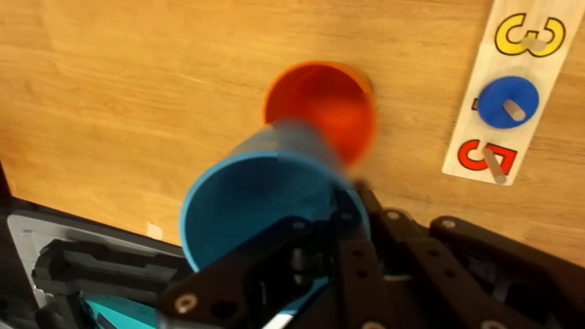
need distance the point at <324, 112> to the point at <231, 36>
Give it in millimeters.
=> 112
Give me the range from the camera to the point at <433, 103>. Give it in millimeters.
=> 277
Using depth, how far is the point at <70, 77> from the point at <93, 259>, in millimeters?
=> 736
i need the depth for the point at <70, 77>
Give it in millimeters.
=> 398
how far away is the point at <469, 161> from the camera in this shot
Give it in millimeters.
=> 277
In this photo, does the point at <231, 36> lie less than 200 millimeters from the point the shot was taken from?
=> No.
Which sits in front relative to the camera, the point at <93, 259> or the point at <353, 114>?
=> point at <353, 114>
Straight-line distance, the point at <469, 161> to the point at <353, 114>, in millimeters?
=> 102
